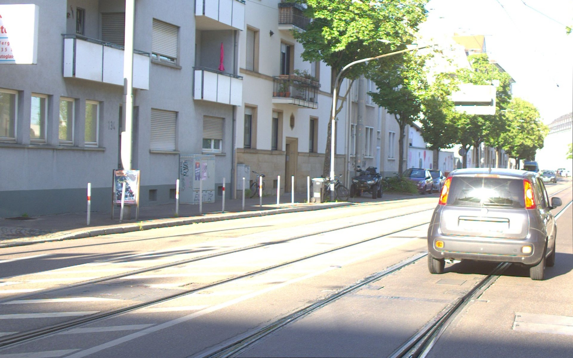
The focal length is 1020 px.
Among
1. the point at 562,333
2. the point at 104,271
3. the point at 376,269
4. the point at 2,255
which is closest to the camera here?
the point at 562,333

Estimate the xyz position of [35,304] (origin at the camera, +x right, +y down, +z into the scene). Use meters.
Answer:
(-2.54, 1.31, 10.44)

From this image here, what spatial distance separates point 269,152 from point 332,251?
2423cm

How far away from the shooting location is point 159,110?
1251 inches

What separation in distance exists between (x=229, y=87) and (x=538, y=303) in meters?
25.3

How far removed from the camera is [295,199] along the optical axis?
39.3m

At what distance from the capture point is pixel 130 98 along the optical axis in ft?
97.9

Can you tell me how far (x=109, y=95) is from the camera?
2859 centimetres

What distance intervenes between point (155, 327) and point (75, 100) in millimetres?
21714

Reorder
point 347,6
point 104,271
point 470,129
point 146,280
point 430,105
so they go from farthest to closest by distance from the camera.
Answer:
point 470,129, point 430,105, point 347,6, point 104,271, point 146,280

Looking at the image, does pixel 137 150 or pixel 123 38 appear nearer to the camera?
pixel 137 150

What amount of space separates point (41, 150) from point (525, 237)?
15.1 meters

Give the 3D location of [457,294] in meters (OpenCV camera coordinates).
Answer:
(2.09, 1.43, 12.35)

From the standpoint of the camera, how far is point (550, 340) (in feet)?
30.7

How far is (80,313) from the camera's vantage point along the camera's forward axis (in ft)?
33.0

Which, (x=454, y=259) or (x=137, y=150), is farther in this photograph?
(x=137, y=150)

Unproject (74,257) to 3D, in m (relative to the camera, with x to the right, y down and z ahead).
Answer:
(-3.31, 1.28, 16.10)

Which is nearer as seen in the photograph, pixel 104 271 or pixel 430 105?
pixel 104 271

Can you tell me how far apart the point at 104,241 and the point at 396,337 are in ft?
38.3

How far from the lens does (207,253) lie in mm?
16782

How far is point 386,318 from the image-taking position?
33.2ft

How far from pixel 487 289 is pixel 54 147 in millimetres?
15325

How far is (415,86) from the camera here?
57572 millimetres
